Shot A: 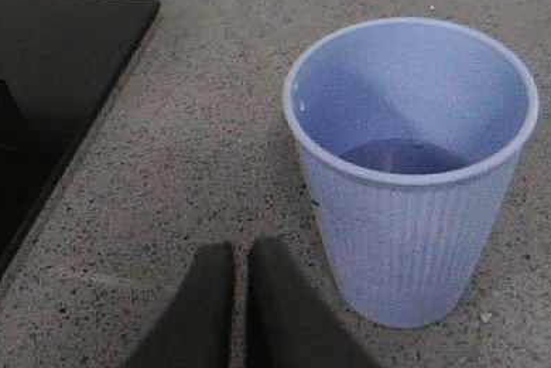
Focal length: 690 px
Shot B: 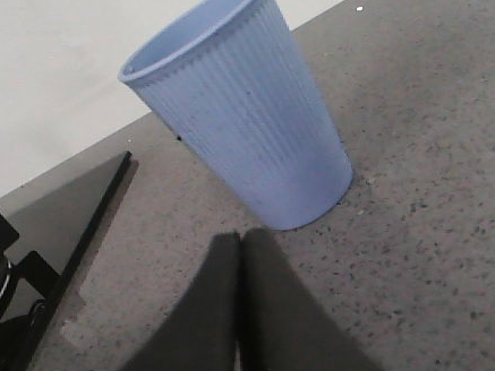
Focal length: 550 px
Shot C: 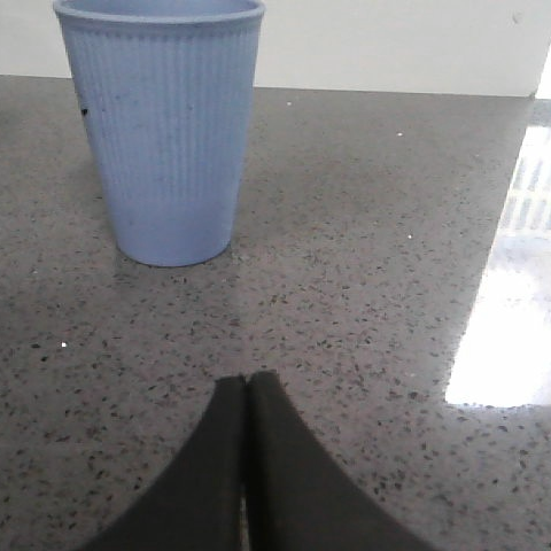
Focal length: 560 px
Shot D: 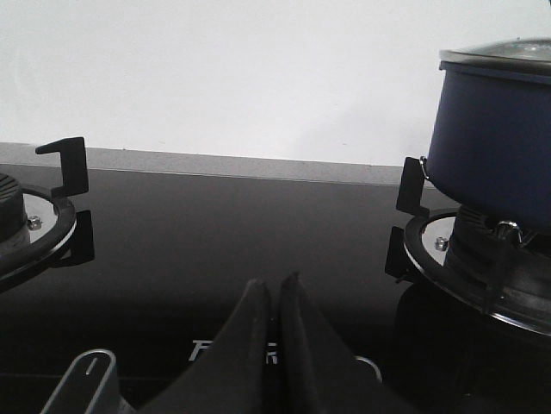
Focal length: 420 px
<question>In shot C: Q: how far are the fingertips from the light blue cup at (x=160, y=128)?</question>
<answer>about 0.130 m</answer>
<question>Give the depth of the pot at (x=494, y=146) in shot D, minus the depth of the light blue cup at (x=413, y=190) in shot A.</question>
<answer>0.044 m</answer>
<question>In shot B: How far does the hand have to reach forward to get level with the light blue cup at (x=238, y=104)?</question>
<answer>about 0.119 m</answer>
